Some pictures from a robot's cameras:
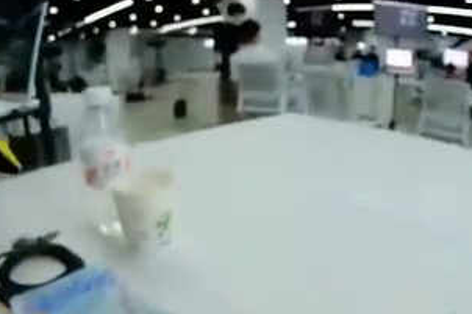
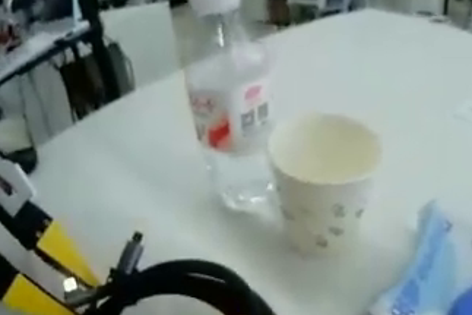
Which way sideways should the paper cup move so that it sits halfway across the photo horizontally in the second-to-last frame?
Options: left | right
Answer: right
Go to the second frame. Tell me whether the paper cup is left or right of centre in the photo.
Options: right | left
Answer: right
